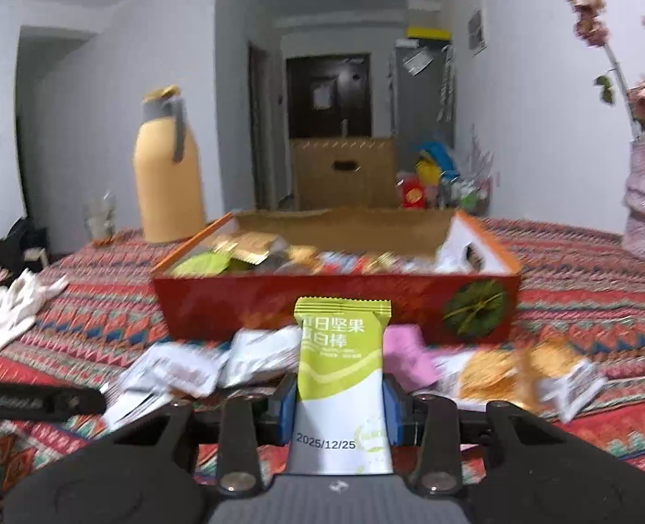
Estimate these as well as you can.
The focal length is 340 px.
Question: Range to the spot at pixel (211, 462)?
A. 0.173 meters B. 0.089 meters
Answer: A. 0.173 meters

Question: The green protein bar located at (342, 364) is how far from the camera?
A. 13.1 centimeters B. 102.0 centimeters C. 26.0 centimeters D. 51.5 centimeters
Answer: A. 13.1 centimeters

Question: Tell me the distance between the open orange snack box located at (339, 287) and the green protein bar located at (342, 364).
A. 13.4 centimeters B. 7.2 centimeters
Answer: A. 13.4 centimeters

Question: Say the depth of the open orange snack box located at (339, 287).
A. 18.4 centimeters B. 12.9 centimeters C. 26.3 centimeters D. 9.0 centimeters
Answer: C. 26.3 centimeters

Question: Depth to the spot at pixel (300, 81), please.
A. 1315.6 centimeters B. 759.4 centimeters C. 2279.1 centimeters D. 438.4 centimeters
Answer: D. 438.4 centimeters

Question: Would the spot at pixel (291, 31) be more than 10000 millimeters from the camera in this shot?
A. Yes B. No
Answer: B. No

